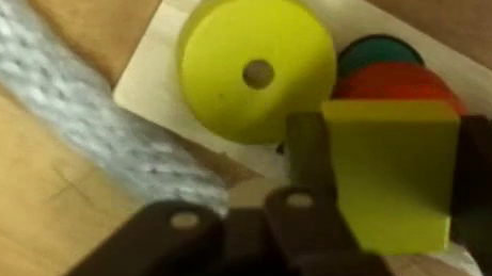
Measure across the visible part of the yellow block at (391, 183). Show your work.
Real span ≈ 3.4 cm
Opposite edges: (391, 99), (391, 254)
Span in the image = 254 − 99 = 155 px
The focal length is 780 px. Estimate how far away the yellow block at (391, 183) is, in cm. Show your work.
Depth = focal length × real span / span in the image = 780 × 3.4 / 155 = 17.1 cm
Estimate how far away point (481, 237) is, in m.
0.149
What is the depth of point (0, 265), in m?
0.217
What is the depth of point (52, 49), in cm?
19.2
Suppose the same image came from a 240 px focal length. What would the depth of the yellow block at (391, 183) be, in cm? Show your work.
Depth = focal length × real span / span in the image = 240 × 3.4 / 155 = 5.3 cm
